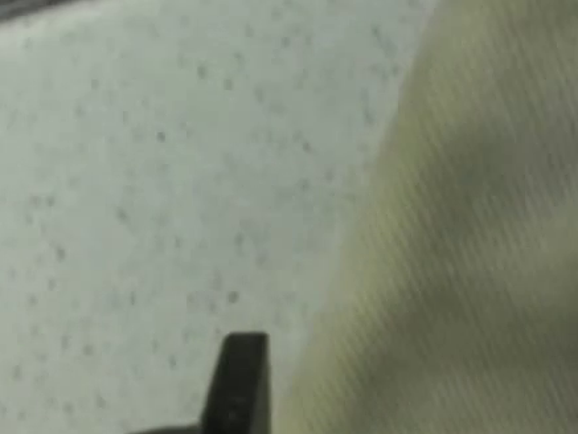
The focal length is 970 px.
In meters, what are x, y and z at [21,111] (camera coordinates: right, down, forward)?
(-0.058, -0.023, 0.215)

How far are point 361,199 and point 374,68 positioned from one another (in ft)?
0.091

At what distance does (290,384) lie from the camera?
22.0 centimetres

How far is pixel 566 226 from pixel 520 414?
0.044 m

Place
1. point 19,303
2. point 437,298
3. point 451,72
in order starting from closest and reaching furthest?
point 451,72, point 437,298, point 19,303

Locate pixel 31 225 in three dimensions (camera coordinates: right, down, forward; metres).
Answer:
(-0.058, 0.002, 0.221)

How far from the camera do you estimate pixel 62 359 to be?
0.747ft

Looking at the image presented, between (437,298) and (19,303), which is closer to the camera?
(437,298)

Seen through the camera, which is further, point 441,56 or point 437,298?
point 437,298

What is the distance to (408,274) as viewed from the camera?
0.674 feet

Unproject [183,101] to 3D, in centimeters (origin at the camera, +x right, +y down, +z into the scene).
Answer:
(-2.2, -2.5, 20.9)

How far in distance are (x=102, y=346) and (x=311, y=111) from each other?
73mm

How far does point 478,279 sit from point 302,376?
0.150 feet

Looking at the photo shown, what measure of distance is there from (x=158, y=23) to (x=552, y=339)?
0.352ft

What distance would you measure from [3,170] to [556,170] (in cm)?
12.0

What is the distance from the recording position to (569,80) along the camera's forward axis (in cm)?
18.4

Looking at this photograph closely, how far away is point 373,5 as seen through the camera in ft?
0.652

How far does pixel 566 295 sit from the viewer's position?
202mm

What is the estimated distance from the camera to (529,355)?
207mm

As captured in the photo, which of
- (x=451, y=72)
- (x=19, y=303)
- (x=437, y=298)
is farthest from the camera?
(x=19, y=303)

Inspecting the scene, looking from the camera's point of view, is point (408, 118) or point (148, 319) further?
point (148, 319)

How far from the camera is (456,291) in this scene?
0.205 meters

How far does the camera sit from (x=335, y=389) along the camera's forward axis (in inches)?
8.48
